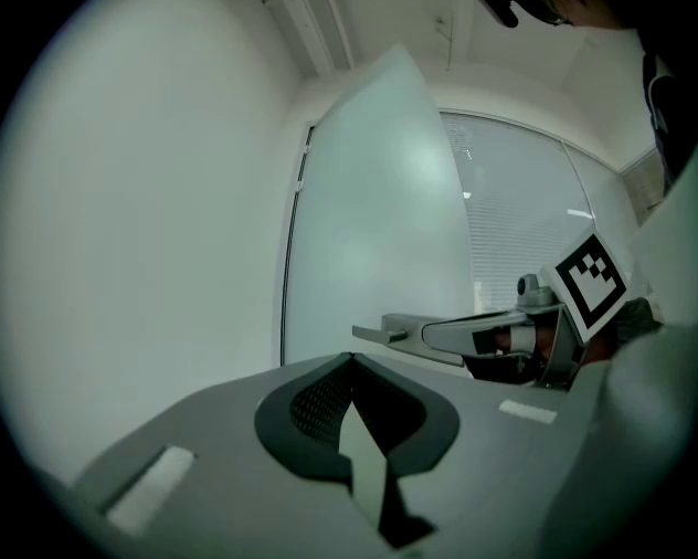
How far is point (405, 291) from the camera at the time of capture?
0.73 metres

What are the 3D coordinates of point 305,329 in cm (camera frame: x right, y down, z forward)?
(-22.4, 25.8, 82.3)

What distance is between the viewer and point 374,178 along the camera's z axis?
819 millimetres

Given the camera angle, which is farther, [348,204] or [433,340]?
[348,204]

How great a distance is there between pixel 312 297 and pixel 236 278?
1.269ft

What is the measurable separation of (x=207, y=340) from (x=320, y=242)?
0.73 m

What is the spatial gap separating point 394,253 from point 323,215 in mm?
437

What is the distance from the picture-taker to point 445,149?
27.94 inches

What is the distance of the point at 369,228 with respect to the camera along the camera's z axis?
803mm

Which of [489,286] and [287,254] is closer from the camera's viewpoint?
[489,286]

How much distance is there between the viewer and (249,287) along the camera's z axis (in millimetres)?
770

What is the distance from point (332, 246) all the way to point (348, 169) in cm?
48.0

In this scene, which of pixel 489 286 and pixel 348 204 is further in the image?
pixel 348 204

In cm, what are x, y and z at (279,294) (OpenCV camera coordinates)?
(-36.8, 8.0, 85.1)

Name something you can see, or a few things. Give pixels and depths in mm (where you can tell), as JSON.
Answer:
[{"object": "door", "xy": [384, 207], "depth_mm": 792}, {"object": "handle", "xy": [399, 327]}]

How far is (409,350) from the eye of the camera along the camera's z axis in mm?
267

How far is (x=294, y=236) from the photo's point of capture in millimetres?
895

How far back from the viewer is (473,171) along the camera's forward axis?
2.200 feet
